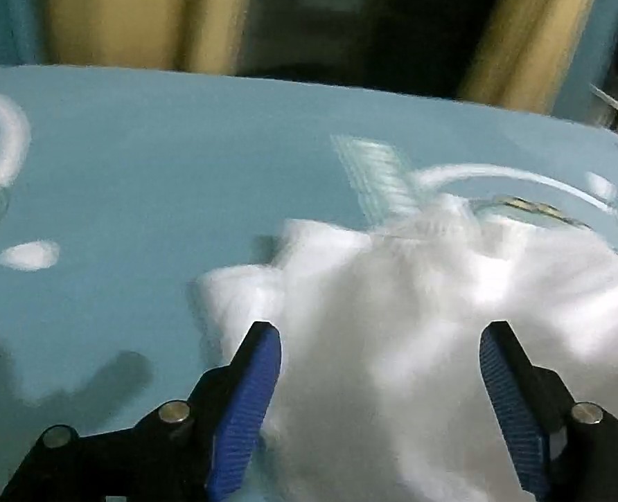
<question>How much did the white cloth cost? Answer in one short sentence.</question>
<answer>I can't tell from the photo what the white cloth cost.</answer>
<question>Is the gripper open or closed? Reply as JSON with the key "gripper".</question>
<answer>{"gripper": "open"}</answer>
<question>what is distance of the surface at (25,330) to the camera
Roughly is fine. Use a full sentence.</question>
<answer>The photo places the surface at (25,330) at a depth of 191 millimetres.</answer>
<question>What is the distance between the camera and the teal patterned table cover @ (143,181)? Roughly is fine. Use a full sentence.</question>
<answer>The photo places the teal patterned table cover @ (143,181) at a depth of 297 millimetres.</answer>
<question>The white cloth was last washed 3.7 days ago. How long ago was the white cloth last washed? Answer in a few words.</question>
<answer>3.7 days ago</answer>
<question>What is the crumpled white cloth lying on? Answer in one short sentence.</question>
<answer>The white cloth is lying on a flat blue-teal surface with white markings.</answer>
